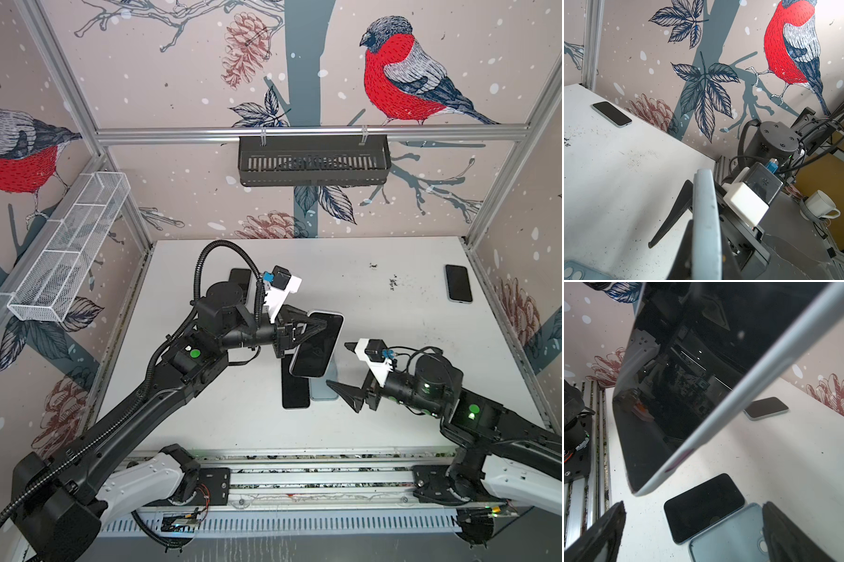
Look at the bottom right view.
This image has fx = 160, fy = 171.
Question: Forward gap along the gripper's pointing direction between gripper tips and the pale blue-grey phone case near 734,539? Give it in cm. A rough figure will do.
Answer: 9 cm ahead.

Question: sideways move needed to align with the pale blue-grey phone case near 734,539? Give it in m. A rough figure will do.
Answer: Just about 0.07 m to the right.

